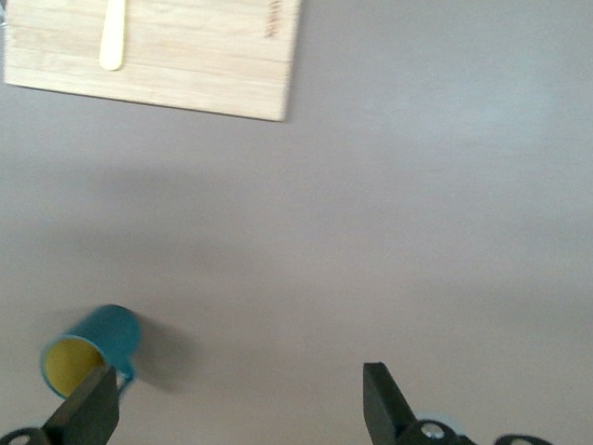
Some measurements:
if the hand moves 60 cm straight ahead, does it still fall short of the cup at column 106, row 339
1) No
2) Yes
1)
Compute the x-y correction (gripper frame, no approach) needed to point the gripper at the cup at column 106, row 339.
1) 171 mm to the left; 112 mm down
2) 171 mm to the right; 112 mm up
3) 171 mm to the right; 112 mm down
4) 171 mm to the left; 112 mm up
1)
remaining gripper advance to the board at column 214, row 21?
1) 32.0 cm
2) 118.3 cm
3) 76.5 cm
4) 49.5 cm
1)
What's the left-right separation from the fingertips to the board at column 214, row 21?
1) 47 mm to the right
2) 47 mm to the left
2)
